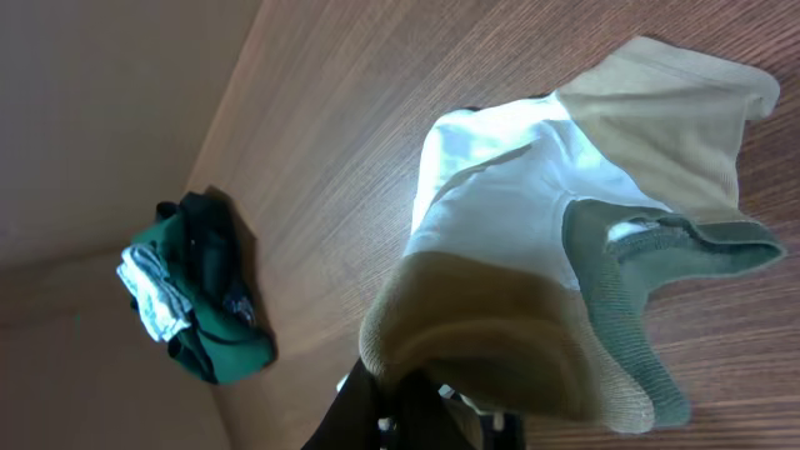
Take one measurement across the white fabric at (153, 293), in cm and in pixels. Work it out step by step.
Physical span ≈ 14.0 cm
Edge pixels: (125, 250), (177, 331)
Apparent span = √((177 − 125)² + (331 − 250)²) = 96 px
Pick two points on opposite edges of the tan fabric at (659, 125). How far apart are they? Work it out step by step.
Physical span ≈ 7.2 cm
Edge pixels: (642, 188), (681, 49)
Apparent span = √((681 − 642)² + (188 − 49)²) = 144 px
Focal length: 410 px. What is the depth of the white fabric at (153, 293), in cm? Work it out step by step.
Distance from the camera = focal length × physical span ÷ apparent span = 410 × 14.0 ÷ 96 = 59.8 cm
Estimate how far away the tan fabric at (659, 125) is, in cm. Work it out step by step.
Distance from the camera = focal length × physical span ÷ apparent span = 410 × 7.2 ÷ 144 = 20.5 cm
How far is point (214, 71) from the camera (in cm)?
53.5
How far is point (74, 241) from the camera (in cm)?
78.6
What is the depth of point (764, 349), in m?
0.200
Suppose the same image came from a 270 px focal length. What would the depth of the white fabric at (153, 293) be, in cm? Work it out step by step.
Distance from the camera = focal length × physical span ÷ apparent span = 270 × 14.0 ÷ 96 = 39.4 cm
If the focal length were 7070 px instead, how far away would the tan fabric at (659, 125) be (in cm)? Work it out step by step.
Distance from the camera = focal length × physical span ÷ apparent span = 7070 × 7.2 ÷ 144 = 353.5 cm
